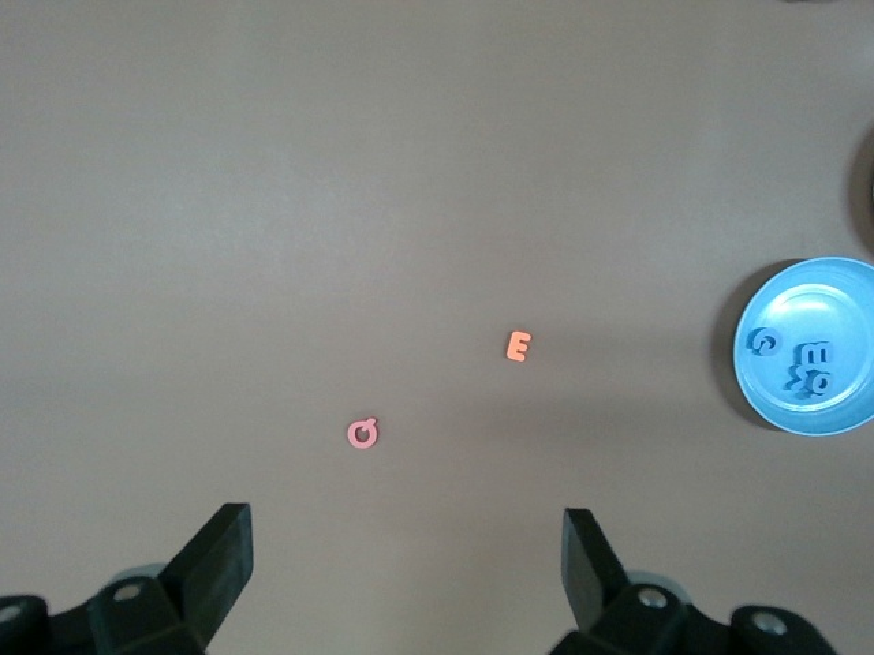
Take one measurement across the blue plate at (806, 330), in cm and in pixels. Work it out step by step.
True size ~ 19.2 cm
Edge pixels: (803, 262), (803, 434)
Apparent size = 434 - 262 = 172 px
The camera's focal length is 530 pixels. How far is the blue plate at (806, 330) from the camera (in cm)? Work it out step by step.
Depth = focal length * true size / apparent size = 530 * 19.2 / 172 = 59.2 cm
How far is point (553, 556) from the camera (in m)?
0.627
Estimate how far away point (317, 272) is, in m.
0.589
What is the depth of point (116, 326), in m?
0.593
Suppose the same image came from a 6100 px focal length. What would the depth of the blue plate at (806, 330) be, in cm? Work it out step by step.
Depth = focal length * true size / apparent size = 6100 * 19.2 / 172 = 680.9 cm
